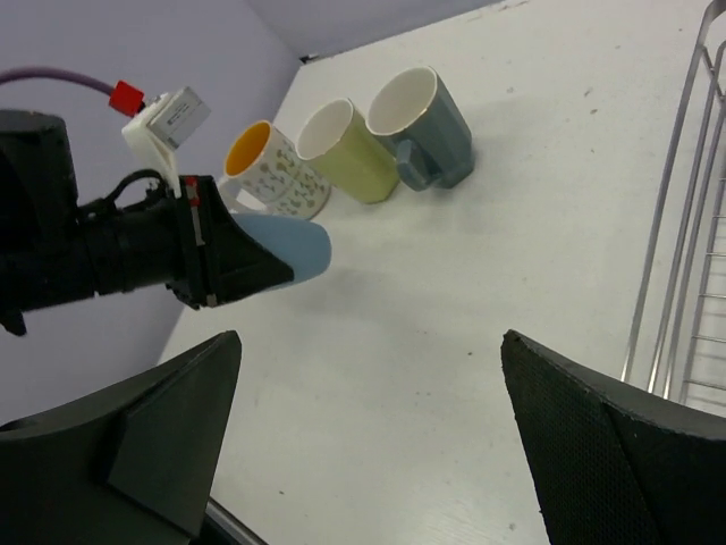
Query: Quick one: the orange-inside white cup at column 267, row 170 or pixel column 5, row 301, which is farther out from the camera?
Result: The orange-inside white cup at column 267, row 170.
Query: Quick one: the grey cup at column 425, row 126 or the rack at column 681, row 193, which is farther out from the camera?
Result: The grey cup.
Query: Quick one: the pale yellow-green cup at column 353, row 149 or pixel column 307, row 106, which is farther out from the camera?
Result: Pixel column 307, row 106.
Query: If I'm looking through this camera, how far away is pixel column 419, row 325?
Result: 44.2 centimeters.
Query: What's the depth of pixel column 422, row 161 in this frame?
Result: 42.7 centimeters.
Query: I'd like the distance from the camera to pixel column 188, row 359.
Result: 11.3 centimeters.
